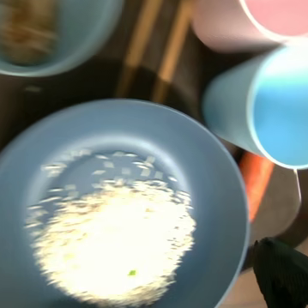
lateral/vertical alignment correction for the small light-blue bowl @ (66,29)
a) right 4 cm and down 6 cm
b) right 4 cm and up 6 cm
c) left 4 cm and up 6 cm
d) left 4 cm and down 6 cm
c) left 4 cm and up 6 cm
tcp to the small light-blue bowl @ (66,29) along the approach axis, how far
a) 32 cm
b) 156 cm
c) 15 cm
d) 71 cm
c) 15 cm
